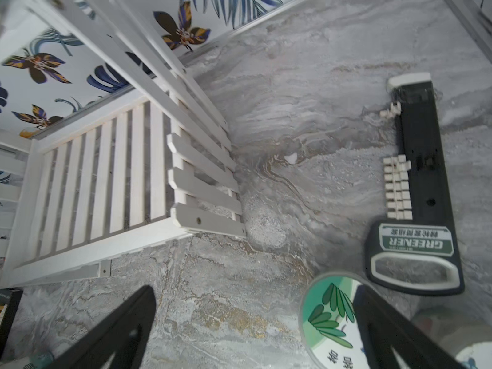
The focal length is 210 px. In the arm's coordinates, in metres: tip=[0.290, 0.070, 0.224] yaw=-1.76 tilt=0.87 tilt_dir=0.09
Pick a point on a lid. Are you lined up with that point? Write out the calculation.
Lid: at (328, 328)
Going straight down, the gripper lands at: (306, 275)
Offset right in the image ~ 0.027 m
Offset up in the image ~ -0.038 m
Image right, in the arm's axes = (cos(yaw), sin(yaw)) = (cos(-1.76), sin(-1.76)) = (-0.188, -0.982)
Image up, in the arm's axes = (-sin(yaw), cos(yaw)) = (0.982, -0.188)
Move = offset right * image right + offset up * image up = 0.027 * (-0.188, -0.982) + (-0.038) * (0.982, -0.188) = (-0.042, -0.019) m
New position = tip + move = (0.290, 0.070) + (-0.042, -0.019) = (0.248, 0.051) m
Distance to move = sqrt((-0.042)**2 + (-0.019)**2) = 0.046 m
Lined up (within 0.02 m)? 0.046 >= 0.02, so no
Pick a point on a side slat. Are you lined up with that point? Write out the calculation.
Side slat: at (99, 212)
Going straight down, the gripper lands at: (306, 275)
Offset right in the image ~ -0.235 m
Offset up in the image ~ 0.070 m
Image right, in the arm's axes = (cos(yaw), sin(yaw)) = (cos(-1.76), sin(-1.76)) = (-0.188, -0.982)
Image up, in the arm's axes = (-sin(yaw), cos(yaw)) = (0.982, -0.188)
Move = offset right * image right + offset up * image up = -0.235 * (-0.188, -0.982) + 0.070 * (0.982, -0.188) = (0.113, 0.218) m
New position = tip + move = (0.290, 0.070) + (0.113, 0.218) = (0.403, 0.288) m
Distance to move = sqrt(0.113**2 + 0.218**2) = 0.246 m
Lined up (within 0.02 m)? 0.246 >= 0.02, so no
